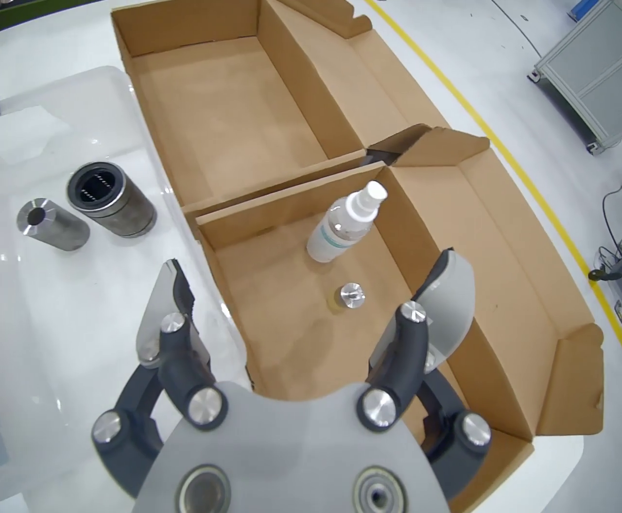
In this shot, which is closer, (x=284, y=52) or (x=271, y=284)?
(x=271, y=284)

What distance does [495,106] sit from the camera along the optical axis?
1.597 meters

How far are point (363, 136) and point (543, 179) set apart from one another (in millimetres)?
2025

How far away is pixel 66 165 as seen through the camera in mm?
258

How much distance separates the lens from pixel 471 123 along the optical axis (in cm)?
143.3

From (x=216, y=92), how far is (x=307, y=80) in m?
0.134

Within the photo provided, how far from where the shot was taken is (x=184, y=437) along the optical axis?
0.051m

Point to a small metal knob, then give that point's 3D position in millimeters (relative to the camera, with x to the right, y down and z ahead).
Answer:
(352,295), at (49, 46, 227)

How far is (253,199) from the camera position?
8.66 inches

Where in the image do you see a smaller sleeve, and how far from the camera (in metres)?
(50, 224), 0.199 metres

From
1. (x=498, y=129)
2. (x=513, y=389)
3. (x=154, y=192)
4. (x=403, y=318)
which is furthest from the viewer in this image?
(x=498, y=129)

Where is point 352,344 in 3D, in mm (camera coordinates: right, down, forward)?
(56, 109, 261)

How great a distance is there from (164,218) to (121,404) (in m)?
0.237

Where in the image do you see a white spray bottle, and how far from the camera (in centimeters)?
(344, 228), 19.2 centimeters

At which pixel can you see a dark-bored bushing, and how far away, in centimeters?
(111, 197), 19.6 centimeters

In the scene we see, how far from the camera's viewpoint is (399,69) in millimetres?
425

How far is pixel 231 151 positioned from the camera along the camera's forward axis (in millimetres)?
306

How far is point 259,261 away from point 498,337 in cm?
27.1

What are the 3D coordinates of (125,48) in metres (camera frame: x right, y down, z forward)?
(-0.247, -0.280, 0.297)

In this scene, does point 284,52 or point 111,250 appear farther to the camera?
point 284,52

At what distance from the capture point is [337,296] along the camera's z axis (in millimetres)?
242

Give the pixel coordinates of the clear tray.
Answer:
[96,80]
